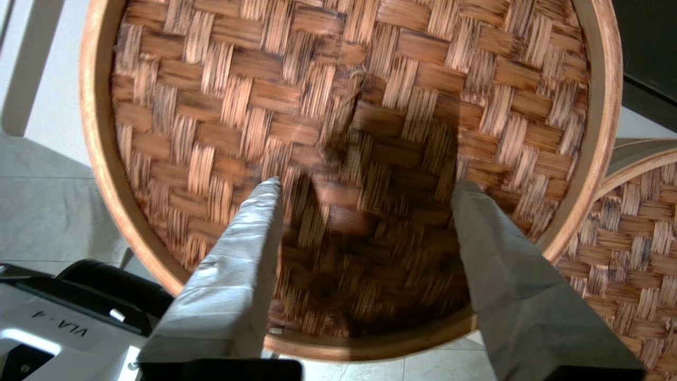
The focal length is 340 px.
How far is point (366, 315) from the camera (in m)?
0.19
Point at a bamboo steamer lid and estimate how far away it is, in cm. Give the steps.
Position in the image: (372, 99)
Edges: (98, 179), (598, 179)
Span in the image = 598 − 98 = 500 px
Physical span ≈ 25.0 cm
Distance = focal length × physical span / span in the image = 340 × 25.0 / 500 = 17.0 cm
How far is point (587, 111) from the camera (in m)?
0.17
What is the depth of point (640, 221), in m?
0.23
